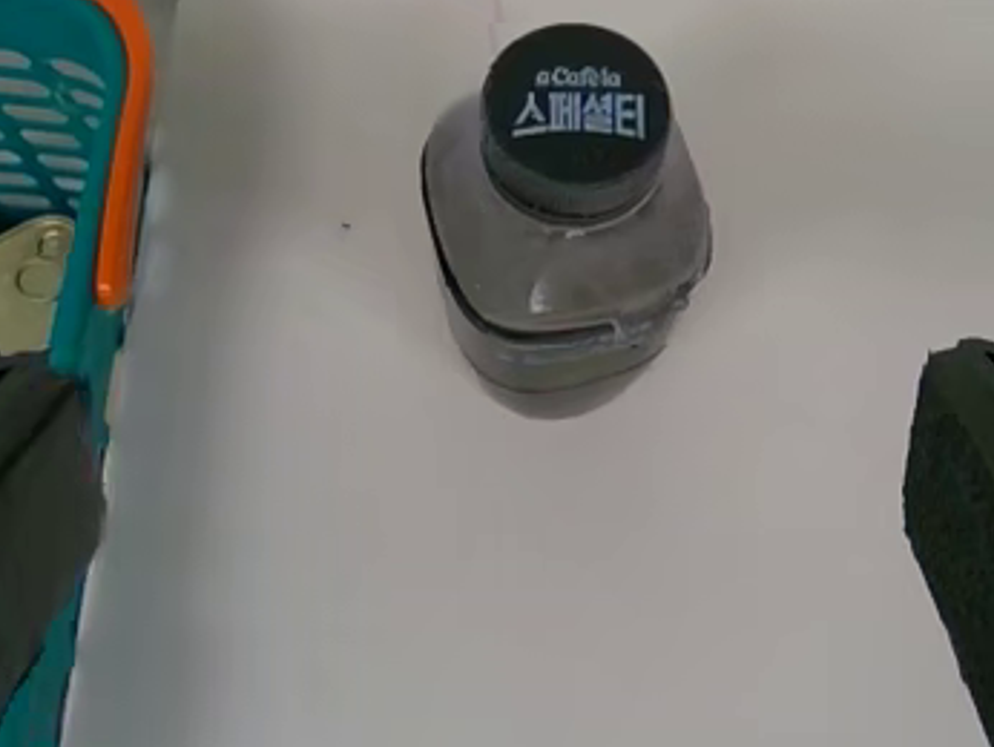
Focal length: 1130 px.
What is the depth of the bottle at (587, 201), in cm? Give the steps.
Real size ≈ 6.4 cm
Opposite edges: (431, 240), (696, 174)
Apparent size = √((696 − 431)² + (240 − 174)²) = 273 px
Depth = focal length × real size ÷ apparent size = 1130 × 6.4 ÷ 273 = 26.5 cm
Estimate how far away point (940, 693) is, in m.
0.350
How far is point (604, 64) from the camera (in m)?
0.232
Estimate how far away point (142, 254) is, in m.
0.383
